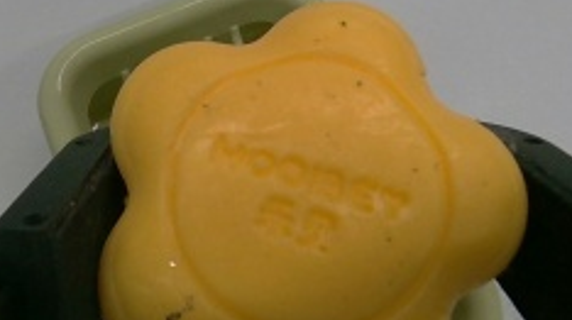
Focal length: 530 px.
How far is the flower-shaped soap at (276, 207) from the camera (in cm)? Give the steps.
Actual size ≈ 4.9 cm
Edge pixels: (131, 196), (521, 226)
Apparent size = √((521 - 131)² + (226 - 196)²) = 391 px
Depth = focal length × actual size / apparent size = 530 × 4.9 / 391 = 6.6 cm
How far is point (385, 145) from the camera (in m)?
0.063
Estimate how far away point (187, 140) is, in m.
0.063
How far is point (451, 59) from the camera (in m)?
0.183
